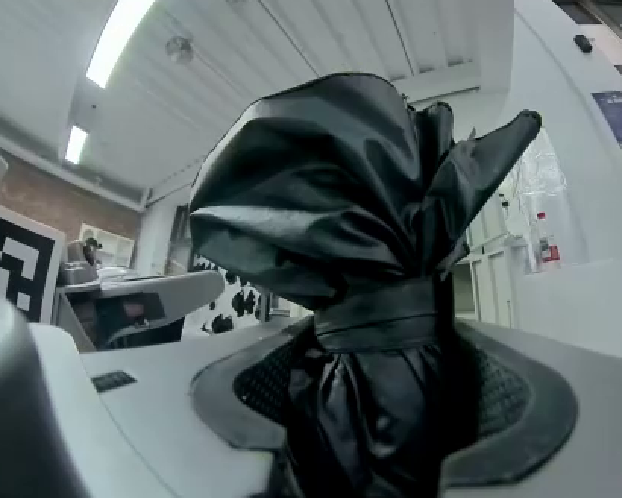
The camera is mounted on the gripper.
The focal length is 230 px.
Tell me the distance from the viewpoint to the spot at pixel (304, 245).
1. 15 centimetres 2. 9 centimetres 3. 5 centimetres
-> 2. 9 centimetres
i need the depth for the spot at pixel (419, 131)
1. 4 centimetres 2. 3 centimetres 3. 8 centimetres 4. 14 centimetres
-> 3. 8 centimetres
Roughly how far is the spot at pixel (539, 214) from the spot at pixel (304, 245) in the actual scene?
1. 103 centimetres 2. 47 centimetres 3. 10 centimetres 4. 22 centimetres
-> 1. 103 centimetres
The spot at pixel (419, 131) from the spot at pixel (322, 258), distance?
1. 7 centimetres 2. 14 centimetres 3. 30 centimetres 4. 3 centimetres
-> 1. 7 centimetres
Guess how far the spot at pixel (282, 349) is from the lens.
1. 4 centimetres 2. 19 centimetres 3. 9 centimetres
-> 3. 9 centimetres
